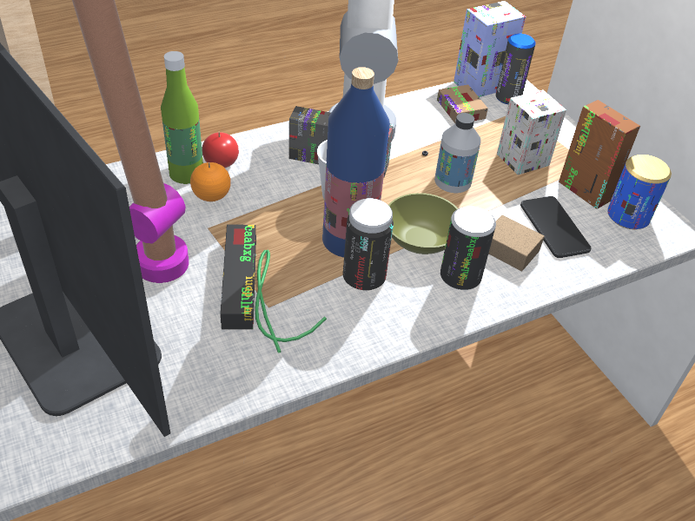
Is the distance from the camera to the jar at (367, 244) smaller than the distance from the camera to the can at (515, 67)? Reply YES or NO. YES
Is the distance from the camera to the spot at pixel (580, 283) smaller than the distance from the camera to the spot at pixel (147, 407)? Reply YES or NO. NO
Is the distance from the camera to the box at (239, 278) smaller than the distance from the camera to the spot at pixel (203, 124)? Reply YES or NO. YES
